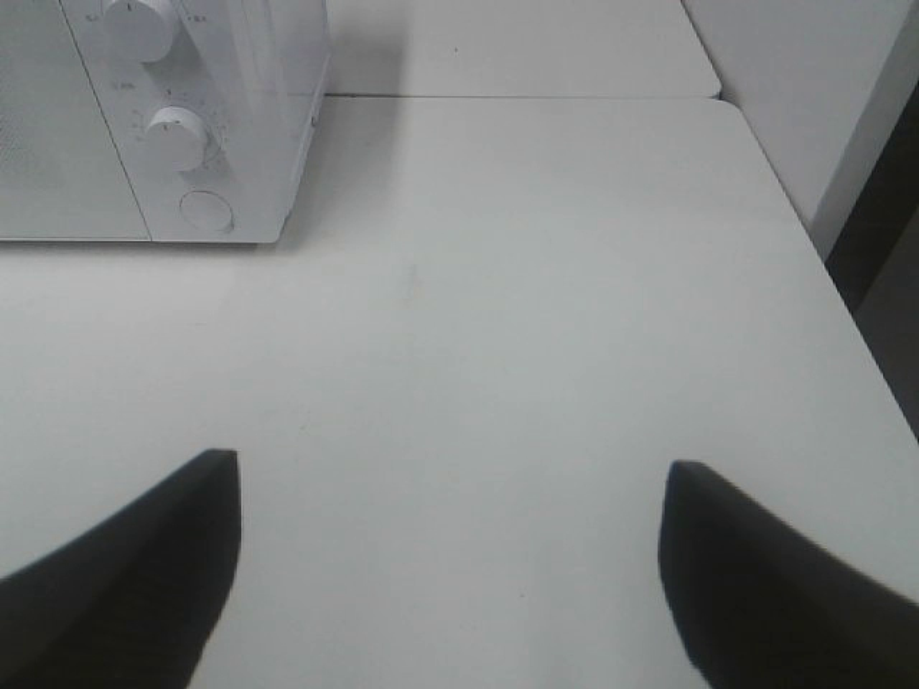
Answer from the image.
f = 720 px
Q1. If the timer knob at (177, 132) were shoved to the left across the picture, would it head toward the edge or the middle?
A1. the edge

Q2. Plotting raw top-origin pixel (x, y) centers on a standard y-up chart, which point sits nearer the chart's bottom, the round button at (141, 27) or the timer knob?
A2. the round button

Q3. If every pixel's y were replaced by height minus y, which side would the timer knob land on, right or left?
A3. left

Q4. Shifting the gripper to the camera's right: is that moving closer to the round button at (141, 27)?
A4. no

